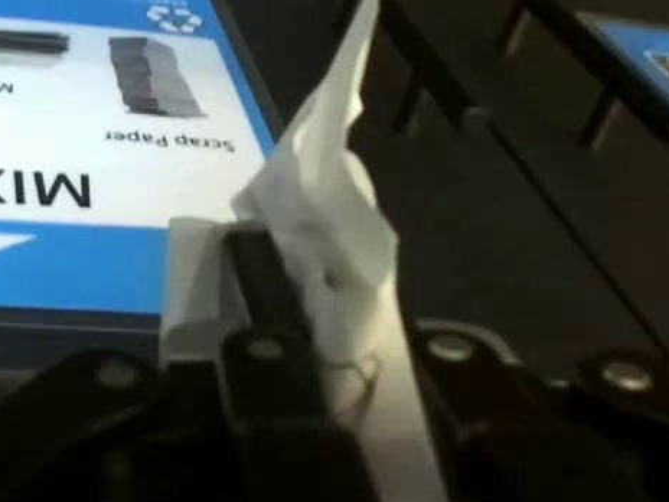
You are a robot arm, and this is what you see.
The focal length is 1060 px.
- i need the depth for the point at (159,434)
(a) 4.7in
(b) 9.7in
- a
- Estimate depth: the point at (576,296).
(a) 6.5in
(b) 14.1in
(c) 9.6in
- b
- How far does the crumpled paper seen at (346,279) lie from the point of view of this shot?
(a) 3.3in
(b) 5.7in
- b
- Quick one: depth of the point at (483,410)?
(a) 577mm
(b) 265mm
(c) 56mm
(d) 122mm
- d
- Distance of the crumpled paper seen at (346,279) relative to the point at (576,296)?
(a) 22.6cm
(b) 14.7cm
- a
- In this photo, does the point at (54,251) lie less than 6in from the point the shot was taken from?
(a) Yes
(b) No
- b
